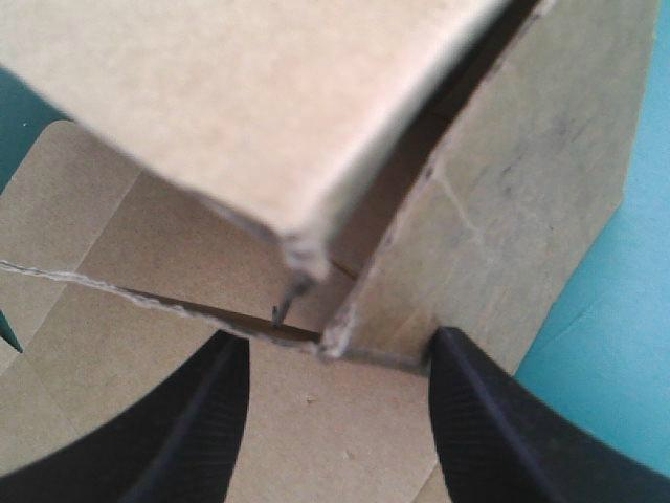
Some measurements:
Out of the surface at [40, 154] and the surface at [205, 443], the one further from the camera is the surface at [40, 154].
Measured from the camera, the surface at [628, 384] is 22 cm away.
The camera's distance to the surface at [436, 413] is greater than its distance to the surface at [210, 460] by 2 cm.
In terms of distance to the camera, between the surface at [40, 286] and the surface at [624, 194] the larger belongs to the surface at [40, 286].
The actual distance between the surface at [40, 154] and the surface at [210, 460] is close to 40 cm.
